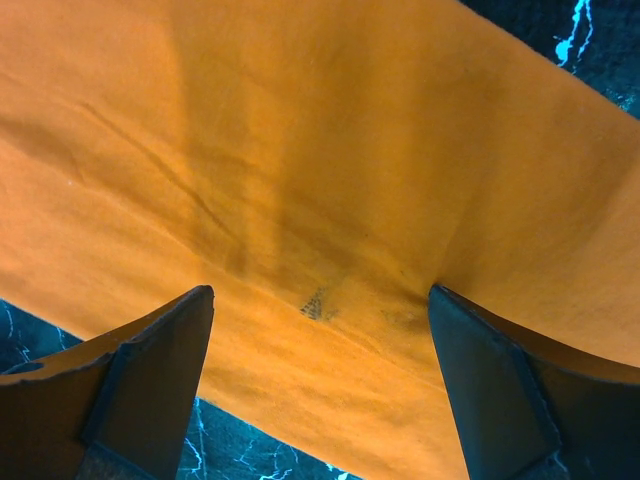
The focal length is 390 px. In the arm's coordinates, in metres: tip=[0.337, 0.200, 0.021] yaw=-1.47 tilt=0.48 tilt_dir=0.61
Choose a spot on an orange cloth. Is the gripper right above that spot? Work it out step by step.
Orange cloth: pixel (323, 157)
Spot straight below the gripper: (325, 282)
Offset right in the picture ≈ 0.000 m
Offset up in the picture ≈ 0.051 m
Picture right, in the arm's axes = (cos(yaw), sin(yaw)) = (cos(-1.47), sin(-1.47)) = (0.101, -0.995)
Picture up, in the arm's axes = (-sin(yaw), cos(yaw)) = (0.995, 0.101)
Move = offset right × picture right + offset up × picture up = 0.000 × (0.101, -0.995) + 0.051 × (0.995, 0.101) = (0.051, 0.005) m
New position = tip + move = (0.337, 0.200) + (0.051, 0.005) = (0.388, 0.205) m
Length of the move = √(0.051² + 0.005²) = 0.051 m
Lined up (within 0.02 m)? 0.051 ≥ 0.02, so no
